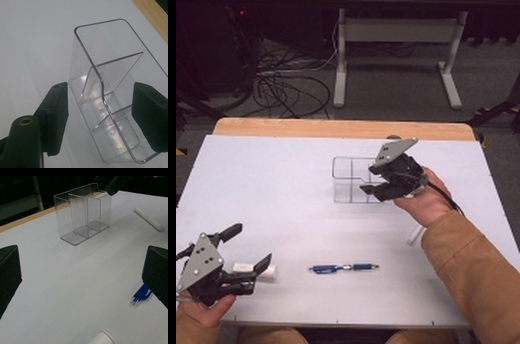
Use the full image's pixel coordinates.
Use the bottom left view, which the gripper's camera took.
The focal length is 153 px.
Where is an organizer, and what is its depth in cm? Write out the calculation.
Position in the image: (83, 213)
Endpoints: (57, 222), (110, 205)
Apparent size = sqrt((110 - 57)^2 + (222 - 205)^2) = 56 px
Real size: about 12.7 cm
Distance = focal length * real size / apparent size = 153 * 12.7 / 56 = 34.7 cm
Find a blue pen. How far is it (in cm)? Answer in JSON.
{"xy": [141, 293], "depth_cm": 21.5}
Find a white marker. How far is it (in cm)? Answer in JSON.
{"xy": [149, 219], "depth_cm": 38.7}
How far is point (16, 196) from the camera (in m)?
2.080
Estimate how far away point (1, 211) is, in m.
1.681
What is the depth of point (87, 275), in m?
0.268
